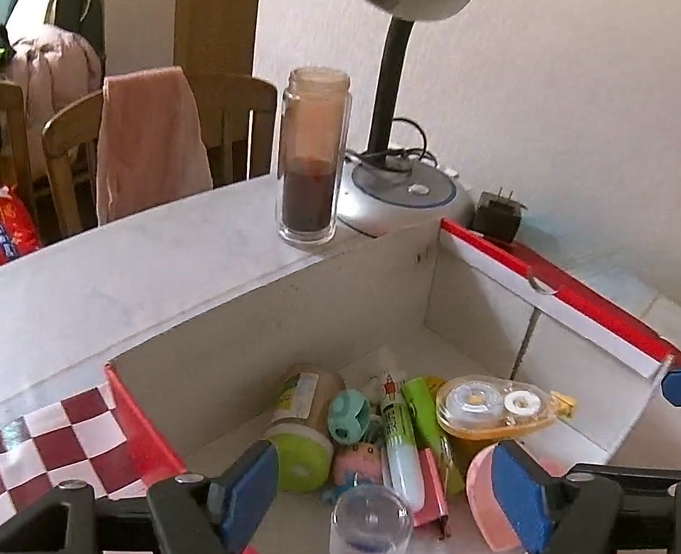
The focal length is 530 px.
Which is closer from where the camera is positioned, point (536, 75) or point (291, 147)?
point (291, 147)

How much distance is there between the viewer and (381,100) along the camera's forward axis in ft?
1.969

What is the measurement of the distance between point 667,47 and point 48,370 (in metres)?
0.727

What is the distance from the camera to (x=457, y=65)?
742 millimetres

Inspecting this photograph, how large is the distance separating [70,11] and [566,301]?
1905 mm

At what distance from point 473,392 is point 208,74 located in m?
0.814

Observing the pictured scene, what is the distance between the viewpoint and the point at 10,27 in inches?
67.03

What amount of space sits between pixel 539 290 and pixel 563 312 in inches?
0.94

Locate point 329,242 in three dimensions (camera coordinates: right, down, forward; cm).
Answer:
(-1.1, -3.6, 56.1)

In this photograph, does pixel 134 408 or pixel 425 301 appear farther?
pixel 425 301

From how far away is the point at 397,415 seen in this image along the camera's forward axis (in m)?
0.330

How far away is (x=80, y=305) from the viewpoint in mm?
445

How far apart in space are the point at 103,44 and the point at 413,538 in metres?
1.977

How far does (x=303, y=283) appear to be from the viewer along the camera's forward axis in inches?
13.67

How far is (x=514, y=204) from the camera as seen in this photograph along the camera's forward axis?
23.86 inches

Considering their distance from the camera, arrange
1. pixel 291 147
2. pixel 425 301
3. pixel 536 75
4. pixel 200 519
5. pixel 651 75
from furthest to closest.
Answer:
pixel 536 75 > pixel 651 75 > pixel 291 147 > pixel 425 301 > pixel 200 519

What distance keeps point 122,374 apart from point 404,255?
22.6 centimetres

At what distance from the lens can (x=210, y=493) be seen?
98 mm

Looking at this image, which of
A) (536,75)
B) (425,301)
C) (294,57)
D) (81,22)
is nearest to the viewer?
(425,301)

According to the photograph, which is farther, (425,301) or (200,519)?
(425,301)

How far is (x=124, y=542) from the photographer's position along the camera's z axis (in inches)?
3.38

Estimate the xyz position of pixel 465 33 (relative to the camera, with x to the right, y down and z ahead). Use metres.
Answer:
(0.176, -0.360, 0.711)

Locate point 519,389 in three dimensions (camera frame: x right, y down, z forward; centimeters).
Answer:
(11.6, 7.2, 32.8)
